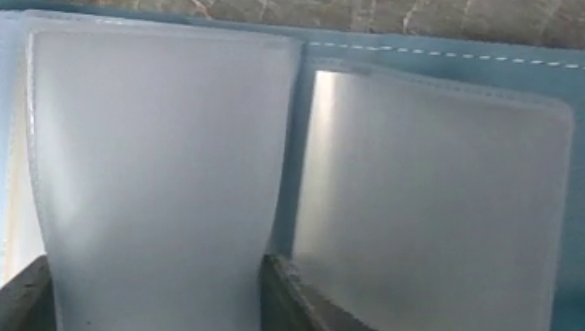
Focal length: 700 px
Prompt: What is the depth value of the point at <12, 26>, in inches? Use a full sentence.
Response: The distance from the camera to the point at <12, 26> is 5.8 in.

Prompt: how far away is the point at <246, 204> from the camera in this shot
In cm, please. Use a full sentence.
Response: From where the picture was taken, the point at <246, 204> is about 13.8 cm away.

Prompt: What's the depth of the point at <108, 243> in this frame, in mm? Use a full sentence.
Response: The point at <108, 243> is at a depth of 131 mm.

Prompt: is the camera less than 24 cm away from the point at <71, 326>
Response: Yes

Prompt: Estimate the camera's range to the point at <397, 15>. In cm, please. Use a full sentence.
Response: Looking through the camera, the point at <397, 15> is about 15.6 cm away.

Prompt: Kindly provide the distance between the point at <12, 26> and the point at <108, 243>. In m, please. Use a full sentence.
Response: The estimated distance from the point at <108, 243> to the point at <12, 26> is 0.056 m.

